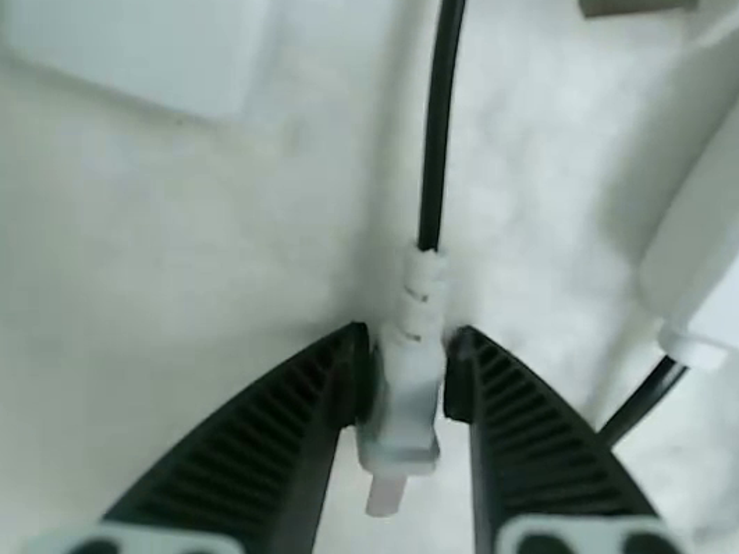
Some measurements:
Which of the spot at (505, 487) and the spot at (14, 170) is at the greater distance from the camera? the spot at (14, 170)
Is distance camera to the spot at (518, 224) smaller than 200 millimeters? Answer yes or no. yes
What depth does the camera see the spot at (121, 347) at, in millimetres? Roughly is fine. 125 millimeters
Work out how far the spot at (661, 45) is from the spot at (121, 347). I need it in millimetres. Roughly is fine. 109 millimeters
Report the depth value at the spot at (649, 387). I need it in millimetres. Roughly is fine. 113 millimeters
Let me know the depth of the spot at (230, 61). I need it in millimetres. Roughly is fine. 88 millimeters
